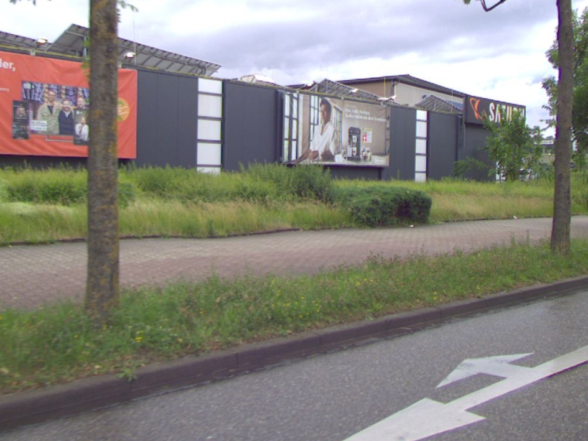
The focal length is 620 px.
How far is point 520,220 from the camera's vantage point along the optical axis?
2030 cm

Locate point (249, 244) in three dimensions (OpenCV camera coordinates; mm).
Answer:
(-861, 432, 11827)

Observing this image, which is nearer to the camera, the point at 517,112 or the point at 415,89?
the point at 517,112

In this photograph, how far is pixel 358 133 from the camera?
31889 mm

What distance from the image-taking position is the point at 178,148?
24716mm

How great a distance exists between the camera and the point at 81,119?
21208mm

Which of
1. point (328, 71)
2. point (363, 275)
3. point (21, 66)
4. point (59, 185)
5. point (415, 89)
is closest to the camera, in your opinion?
point (363, 275)

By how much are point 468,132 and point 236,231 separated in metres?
30.1

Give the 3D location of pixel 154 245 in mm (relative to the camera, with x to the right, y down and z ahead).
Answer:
(-2492, 425, 10870)

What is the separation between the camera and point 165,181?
1631 centimetres

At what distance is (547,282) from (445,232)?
6.27 m

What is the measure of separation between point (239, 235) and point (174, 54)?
15.8m

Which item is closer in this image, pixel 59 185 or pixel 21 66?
pixel 59 185

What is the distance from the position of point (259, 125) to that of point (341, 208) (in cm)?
1216

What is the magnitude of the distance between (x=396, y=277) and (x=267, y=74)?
26.8 meters

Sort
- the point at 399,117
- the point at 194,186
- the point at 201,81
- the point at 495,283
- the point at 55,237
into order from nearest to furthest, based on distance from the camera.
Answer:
1. the point at 495,283
2. the point at 55,237
3. the point at 194,186
4. the point at 201,81
5. the point at 399,117

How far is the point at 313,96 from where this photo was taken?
2944 cm

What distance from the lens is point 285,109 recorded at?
28147 mm

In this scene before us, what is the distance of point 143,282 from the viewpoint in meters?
7.89

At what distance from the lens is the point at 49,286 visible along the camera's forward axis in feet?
24.0

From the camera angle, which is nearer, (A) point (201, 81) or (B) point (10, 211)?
(B) point (10, 211)

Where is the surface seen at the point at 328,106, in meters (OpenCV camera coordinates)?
(1.67, -5.42, 30.15)

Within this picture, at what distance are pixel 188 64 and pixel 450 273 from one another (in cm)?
2264
